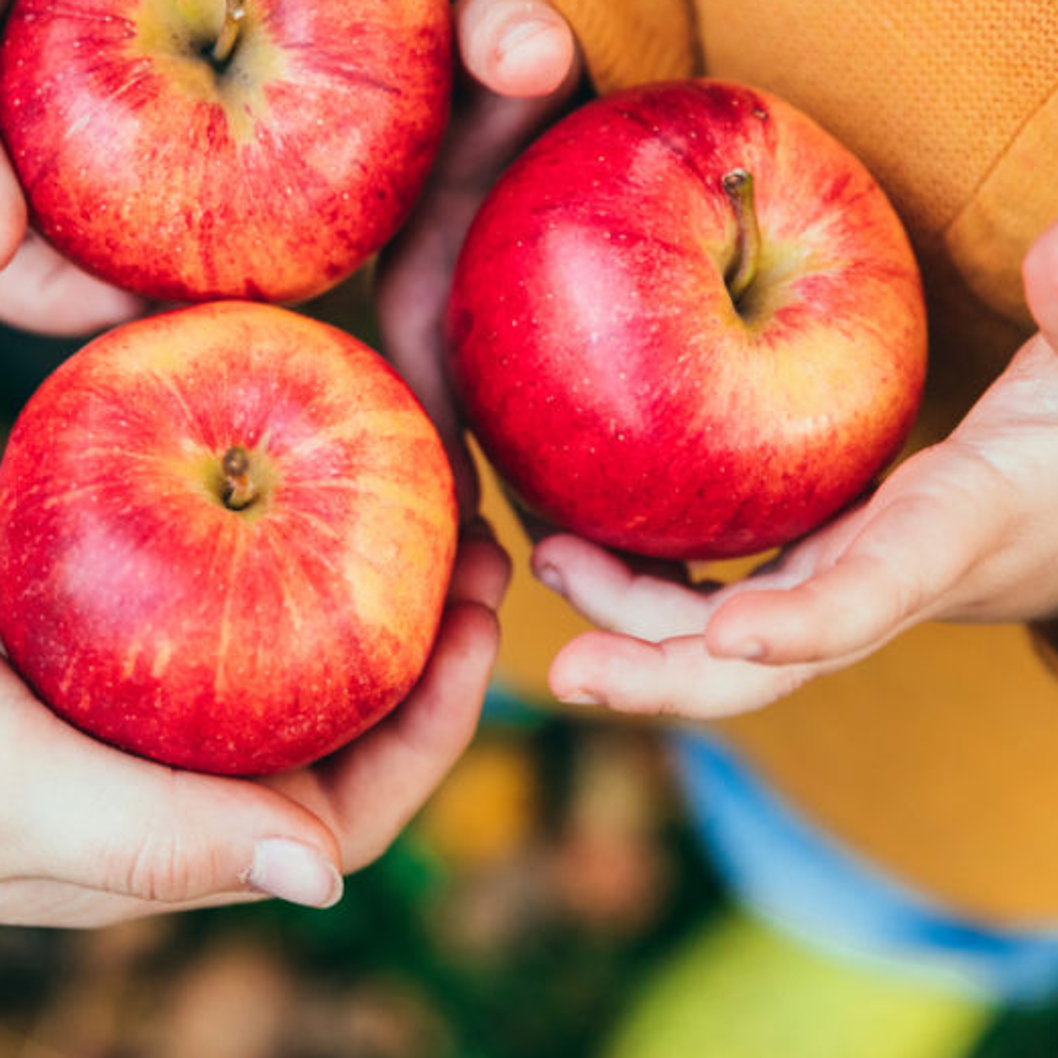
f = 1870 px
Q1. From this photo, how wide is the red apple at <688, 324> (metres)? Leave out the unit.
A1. 0.074

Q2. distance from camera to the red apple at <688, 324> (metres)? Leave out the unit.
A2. 0.285

